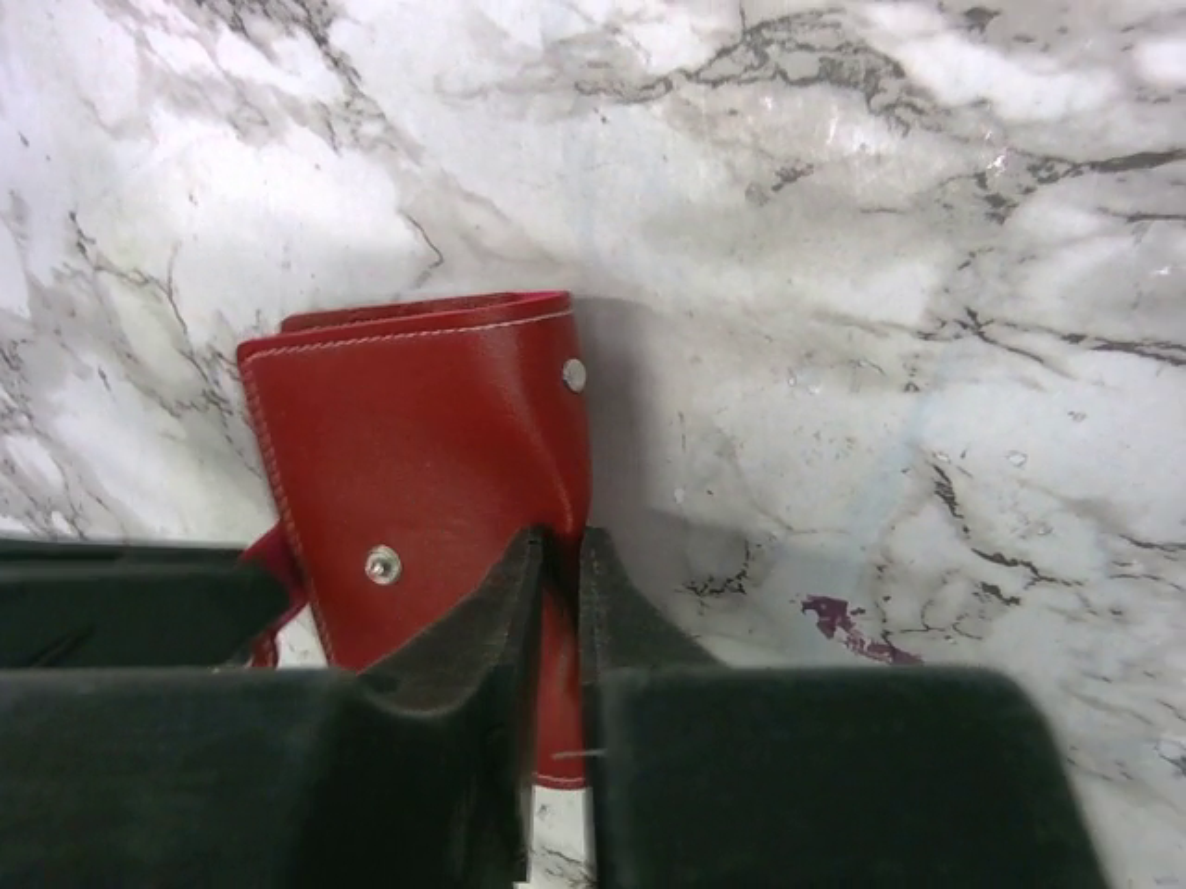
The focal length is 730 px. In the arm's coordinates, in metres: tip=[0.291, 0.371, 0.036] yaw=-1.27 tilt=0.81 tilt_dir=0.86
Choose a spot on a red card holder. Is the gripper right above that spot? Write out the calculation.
Red card holder: at (421, 430)
Going straight down, the gripper lands at: (617, 518)
Gap right in the picture ~ -0.026 m
Gap up in the picture ~ 0.025 m
Picture right, in the arm's axes = (cos(yaw), sin(yaw)) = (cos(-1.27), sin(-1.27)) = (0.296, -0.955)
Picture up, in the arm's axes = (-sin(yaw), cos(yaw)) = (0.955, 0.296)
Move = gap right * picture right + gap up * picture up = -0.026 * (0.296, -0.955) + 0.025 * (0.955, 0.296) = (0.016, 0.032) m
New position = tip + move = (0.291, 0.371) + (0.016, 0.032) = (0.307, 0.403) m
Distance to move = sqrt(0.016**2 + 0.032**2) = 0.036 m
Lined up (within 0.02 m)? 0.036 >= 0.02, so no
